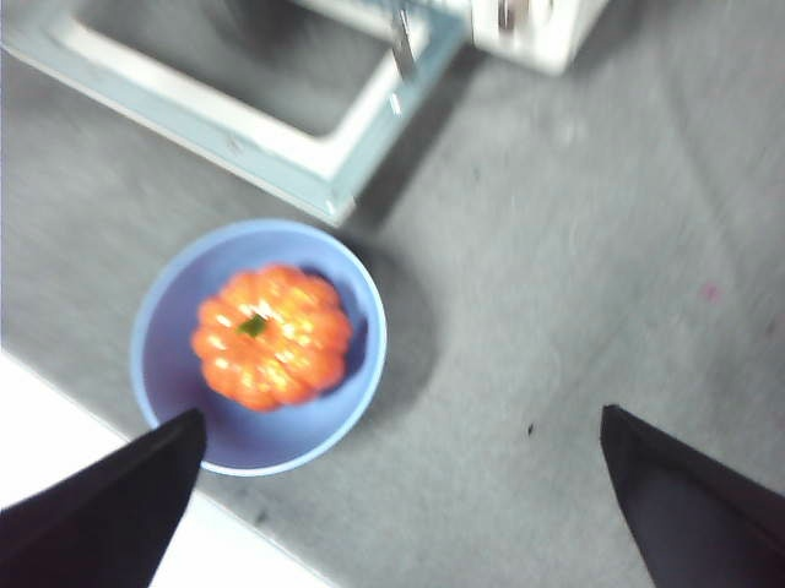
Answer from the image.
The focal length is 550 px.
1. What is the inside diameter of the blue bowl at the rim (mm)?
127
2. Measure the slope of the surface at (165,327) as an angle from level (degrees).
67
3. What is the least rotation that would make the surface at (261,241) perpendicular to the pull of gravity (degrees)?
72
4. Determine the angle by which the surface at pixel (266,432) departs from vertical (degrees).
40
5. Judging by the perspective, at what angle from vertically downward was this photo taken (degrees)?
17
